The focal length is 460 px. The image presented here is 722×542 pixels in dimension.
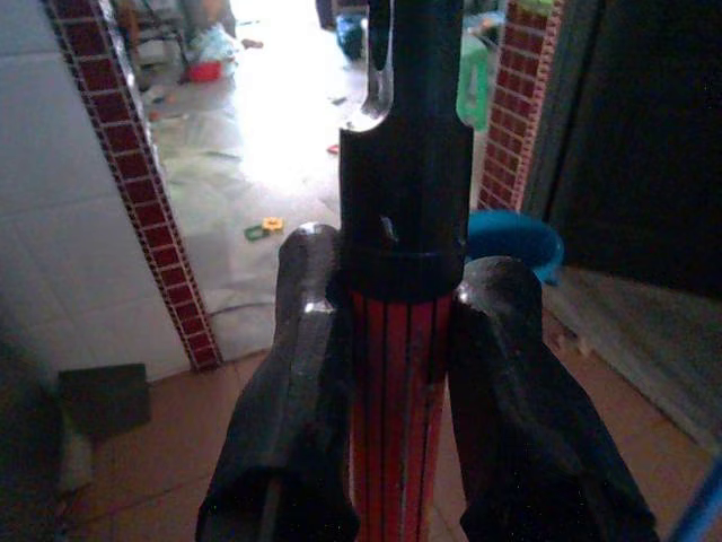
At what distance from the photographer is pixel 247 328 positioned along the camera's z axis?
1179 millimetres

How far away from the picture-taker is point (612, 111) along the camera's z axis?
3.443 feet

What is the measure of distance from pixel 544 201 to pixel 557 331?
354mm

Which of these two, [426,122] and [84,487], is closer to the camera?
[426,122]

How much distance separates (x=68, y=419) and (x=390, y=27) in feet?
3.495

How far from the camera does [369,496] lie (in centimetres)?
11.1

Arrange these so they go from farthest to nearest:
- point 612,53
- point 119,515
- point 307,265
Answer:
point 612,53 > point 119,515 > point 307,265

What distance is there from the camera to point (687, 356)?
105.4 centimetres

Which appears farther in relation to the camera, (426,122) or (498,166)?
(498,166)

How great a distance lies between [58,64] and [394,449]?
78.6cm

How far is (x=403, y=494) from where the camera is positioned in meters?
0.107

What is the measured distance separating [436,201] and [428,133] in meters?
0.010

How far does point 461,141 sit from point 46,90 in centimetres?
80.5

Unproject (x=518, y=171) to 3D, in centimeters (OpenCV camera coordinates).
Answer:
(38.9, -24.7, 117.7)

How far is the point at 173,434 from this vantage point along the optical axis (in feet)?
3.076

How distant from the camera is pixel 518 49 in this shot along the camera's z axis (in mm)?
1078

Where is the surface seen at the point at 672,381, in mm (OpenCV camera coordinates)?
(670, 248, 1001)

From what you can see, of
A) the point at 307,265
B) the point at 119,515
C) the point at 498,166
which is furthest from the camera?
the point at 498,166

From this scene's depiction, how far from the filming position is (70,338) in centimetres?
90.3

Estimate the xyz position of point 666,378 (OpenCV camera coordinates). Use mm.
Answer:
(658, 244, 1006)

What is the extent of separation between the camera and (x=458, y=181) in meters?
0.071

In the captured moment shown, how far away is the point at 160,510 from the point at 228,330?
0.445 metres

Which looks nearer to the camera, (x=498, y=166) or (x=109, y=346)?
(x=109, y=346)
